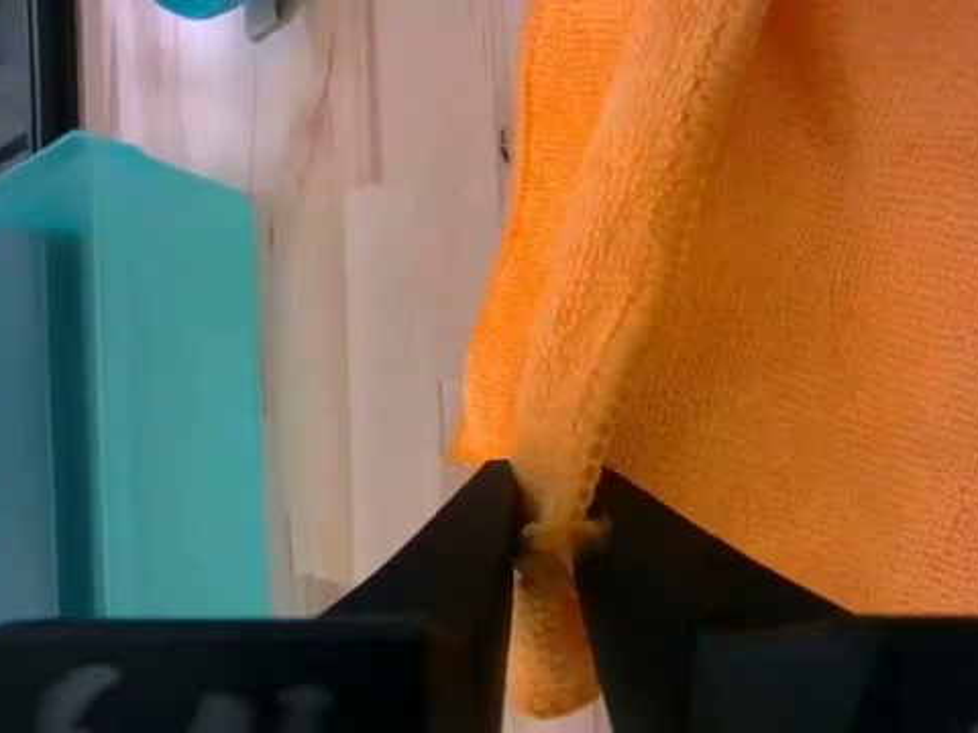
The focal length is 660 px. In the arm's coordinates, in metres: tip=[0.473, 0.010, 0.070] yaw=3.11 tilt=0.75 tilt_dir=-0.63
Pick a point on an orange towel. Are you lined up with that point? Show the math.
Orange towel: at (801, 322)
Spot straight below the gripper: (637, 469)
Error right in the image ≈ 0.029 m
Error up in the image ≈ 0.031 m
Image right, in the arm's axes = (cos(yaw), sin(yaw)) = (cos(3.11), sin(3.11)) = (-1.000, 0.032)
Image up, in the arm's axes = (-sin(yaw), cos(yaw)) = (-0.032, -1.000)
Move = error right × image right + error up × image up = 0.029 × (-1.000, 0.032) + 0.031 × (-0.032, -1.000) = (-0.030, -0.030) m
Goal = tip + move = (0.473, 0.010) + (-0.030, -0.030) = (0.443, -0.020) m
Distance to move = √((-0.030)² + (-0.030)²) = 0.042 m
Lined up (within 0.02 m)? 0.042 ≥ 0.02, so no
